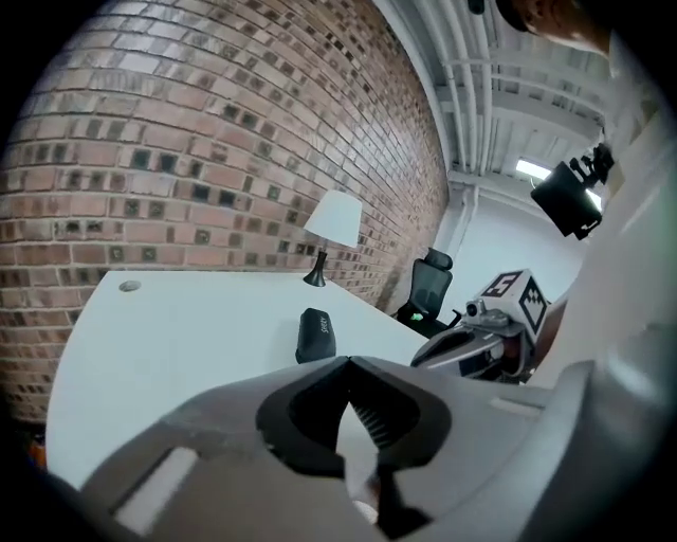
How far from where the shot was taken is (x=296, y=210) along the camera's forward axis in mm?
565

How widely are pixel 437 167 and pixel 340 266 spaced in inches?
69.19

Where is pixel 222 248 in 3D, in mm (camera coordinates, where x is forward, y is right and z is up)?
(423, -373, 82)

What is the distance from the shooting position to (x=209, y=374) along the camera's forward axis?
0.541 feet

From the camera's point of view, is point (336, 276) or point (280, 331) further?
point (336, 276)

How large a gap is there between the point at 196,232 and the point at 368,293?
46.96 inches

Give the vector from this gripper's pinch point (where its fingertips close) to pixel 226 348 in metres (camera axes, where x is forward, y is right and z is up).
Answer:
(0.109, -0.203, -0.071)

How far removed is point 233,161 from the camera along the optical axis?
1.126ft

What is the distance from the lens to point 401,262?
5.325 feet

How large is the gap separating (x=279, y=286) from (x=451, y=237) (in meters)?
2.892

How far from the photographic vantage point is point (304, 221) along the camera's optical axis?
0.611m

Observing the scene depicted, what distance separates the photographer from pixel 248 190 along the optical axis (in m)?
0.411

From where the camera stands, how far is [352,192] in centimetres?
73.6

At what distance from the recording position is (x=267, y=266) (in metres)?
0.566

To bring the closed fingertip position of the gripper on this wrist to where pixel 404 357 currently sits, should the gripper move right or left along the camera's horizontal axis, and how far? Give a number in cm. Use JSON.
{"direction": "right", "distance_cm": 14.8}

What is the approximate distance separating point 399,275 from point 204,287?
5.676 feet

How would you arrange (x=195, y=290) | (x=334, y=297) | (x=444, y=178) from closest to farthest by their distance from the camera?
(x=195, y=290), (x=334, y=297), (x=444, y=178)

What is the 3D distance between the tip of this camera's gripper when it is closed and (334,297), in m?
0.467

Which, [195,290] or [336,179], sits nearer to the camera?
[195,290]

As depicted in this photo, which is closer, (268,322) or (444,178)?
(268,322)

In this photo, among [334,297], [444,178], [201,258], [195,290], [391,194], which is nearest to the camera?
[195,290]

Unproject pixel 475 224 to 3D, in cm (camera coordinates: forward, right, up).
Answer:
(203.6, 208.6, 78.6)

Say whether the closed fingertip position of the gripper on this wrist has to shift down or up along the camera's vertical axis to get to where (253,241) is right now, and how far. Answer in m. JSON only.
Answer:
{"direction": "up", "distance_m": 0.164}

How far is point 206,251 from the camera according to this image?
0.390 meters

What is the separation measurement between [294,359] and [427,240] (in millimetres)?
2453

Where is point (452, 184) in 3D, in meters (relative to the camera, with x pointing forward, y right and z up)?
(2.081, 1.758, 1.453)

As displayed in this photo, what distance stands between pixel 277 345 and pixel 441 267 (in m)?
1.584
